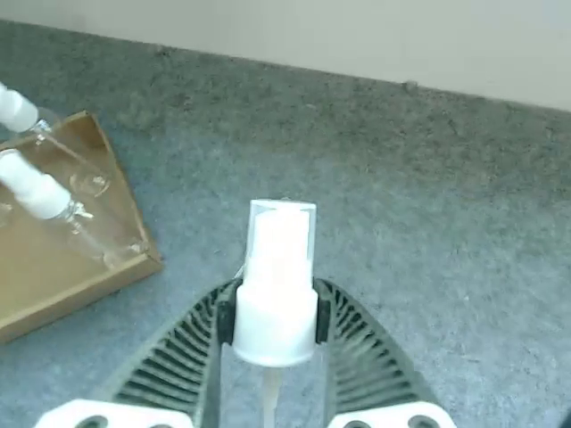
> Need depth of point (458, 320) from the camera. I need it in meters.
About 0.326 meters.
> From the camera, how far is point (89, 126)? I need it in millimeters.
About 364 millimeters.
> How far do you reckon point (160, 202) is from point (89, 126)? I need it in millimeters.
About 93 millimeters.
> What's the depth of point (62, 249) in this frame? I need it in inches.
About 13.8 inches.
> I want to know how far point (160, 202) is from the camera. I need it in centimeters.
About 36.7 centimeters.
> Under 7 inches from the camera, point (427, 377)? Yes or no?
No.
